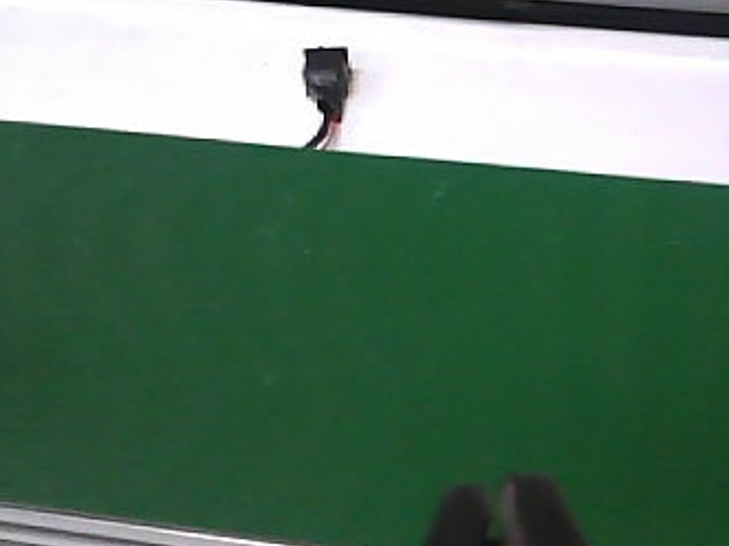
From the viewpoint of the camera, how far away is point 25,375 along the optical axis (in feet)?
1.118

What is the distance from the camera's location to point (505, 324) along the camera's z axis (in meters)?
0.326

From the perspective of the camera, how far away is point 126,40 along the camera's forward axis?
0.563 metres

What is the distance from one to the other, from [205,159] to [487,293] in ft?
0.391

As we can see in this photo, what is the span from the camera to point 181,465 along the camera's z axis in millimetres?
311

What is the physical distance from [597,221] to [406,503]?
11.6 cm

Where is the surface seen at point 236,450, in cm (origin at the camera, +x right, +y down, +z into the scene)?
(-3.5, 5.0, 31.1)

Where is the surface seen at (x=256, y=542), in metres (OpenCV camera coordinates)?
(-0.028, 0.071, 0.293)

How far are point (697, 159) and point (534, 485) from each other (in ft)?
1.237

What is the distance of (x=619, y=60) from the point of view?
19.87 inches

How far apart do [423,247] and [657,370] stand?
3.42 inches

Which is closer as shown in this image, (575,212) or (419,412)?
(419,412)

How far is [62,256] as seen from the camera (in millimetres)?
372

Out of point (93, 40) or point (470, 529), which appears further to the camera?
point (93, 40)

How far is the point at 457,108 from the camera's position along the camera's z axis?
0.498 metres

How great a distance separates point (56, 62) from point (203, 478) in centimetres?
31.6

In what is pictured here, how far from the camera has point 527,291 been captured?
33.3 centimetres

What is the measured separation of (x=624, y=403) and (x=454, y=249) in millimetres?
79

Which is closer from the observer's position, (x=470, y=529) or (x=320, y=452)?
(x=470, y=529)

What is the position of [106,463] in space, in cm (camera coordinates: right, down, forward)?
(-7.1, 5.3, 31.5)

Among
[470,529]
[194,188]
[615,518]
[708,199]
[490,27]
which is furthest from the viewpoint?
[490,27]

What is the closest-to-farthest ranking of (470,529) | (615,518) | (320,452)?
(470,529), (615,518), (320,452)

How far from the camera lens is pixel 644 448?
291 mm
